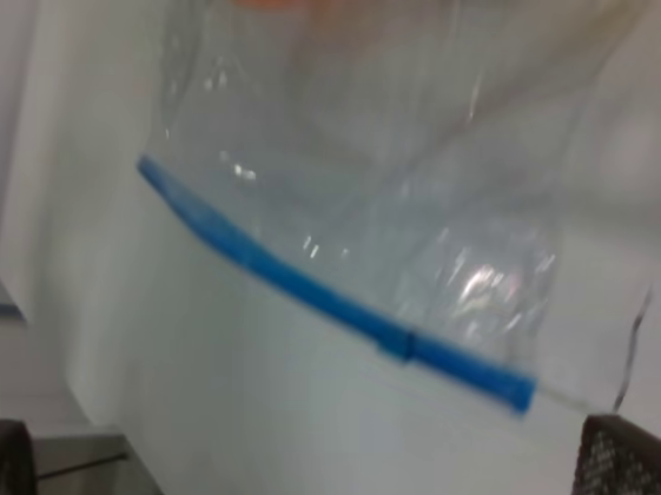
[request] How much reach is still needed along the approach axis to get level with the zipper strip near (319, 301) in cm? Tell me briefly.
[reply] It's 23.2 centimetres.
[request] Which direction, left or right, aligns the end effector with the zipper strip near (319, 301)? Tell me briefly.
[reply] From what I can see, right.
